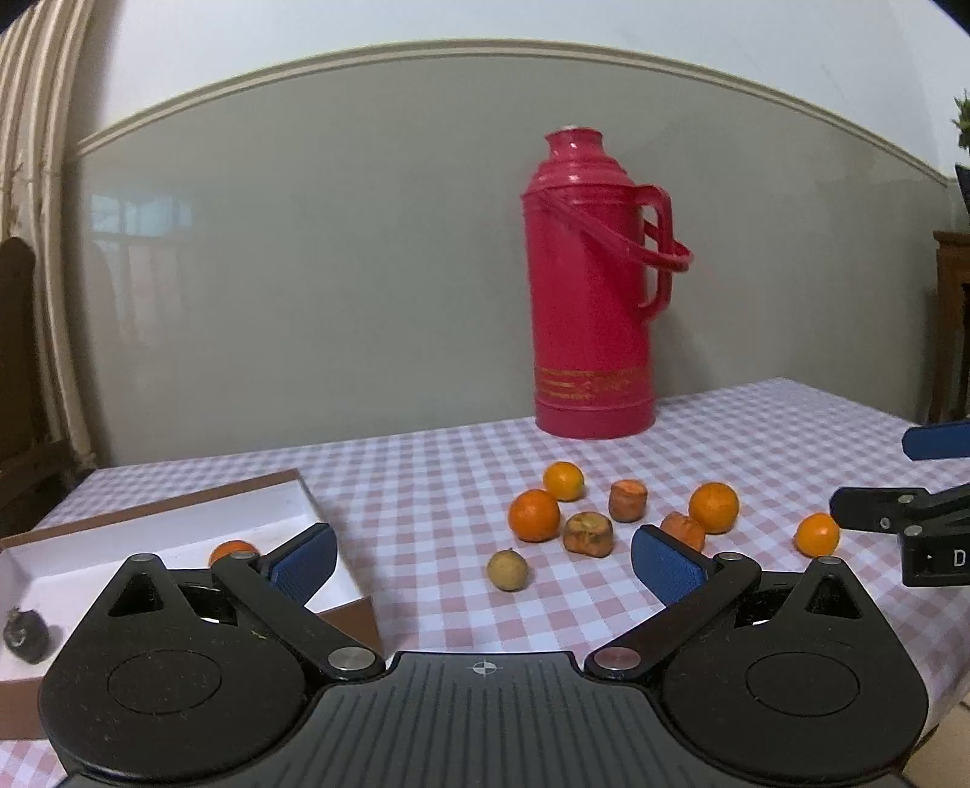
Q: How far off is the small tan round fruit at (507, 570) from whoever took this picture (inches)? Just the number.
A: 10.4
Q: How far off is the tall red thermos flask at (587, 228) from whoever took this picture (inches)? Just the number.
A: 16.6
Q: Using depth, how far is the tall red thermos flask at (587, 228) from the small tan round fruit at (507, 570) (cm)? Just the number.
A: 33.8
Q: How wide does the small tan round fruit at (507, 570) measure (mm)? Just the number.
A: 26
